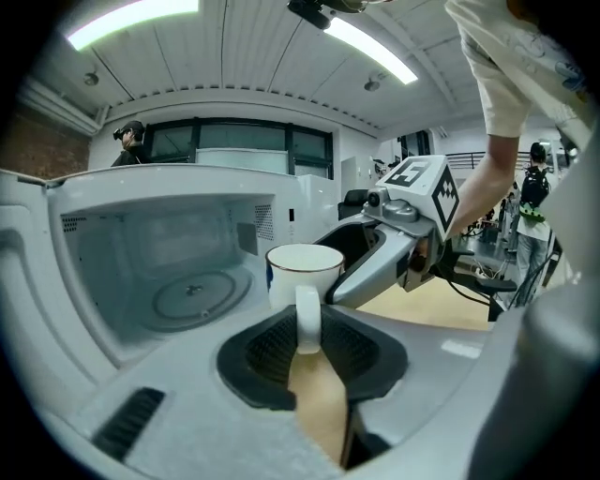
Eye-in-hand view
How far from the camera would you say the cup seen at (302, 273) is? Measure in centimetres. 11cm
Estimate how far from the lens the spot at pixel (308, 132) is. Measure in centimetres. 248cm
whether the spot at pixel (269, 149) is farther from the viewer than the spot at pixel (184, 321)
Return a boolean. True
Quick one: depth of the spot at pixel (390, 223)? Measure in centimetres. 13cm
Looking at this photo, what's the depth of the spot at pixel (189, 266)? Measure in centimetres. 34cm
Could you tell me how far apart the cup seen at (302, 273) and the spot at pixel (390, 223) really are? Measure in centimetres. 10cm
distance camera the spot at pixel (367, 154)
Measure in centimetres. 279cm
